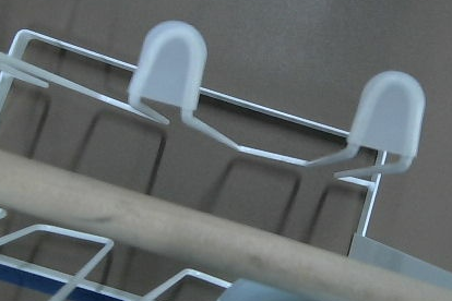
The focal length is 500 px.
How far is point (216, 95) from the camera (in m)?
0.305
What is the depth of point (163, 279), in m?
0.298
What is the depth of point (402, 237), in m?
0.308
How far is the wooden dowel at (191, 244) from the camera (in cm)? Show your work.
True size ≈ 1.3 cm
Edge pixels: (186, 262), (202, 213)
Apparent size = √((202 − 186)² + (262 − 213)²) = 52 px
Distance from the camera = focal length × true size ÷ apparent size = 500 × 1.3 ÷ 52 = 12.5 cm
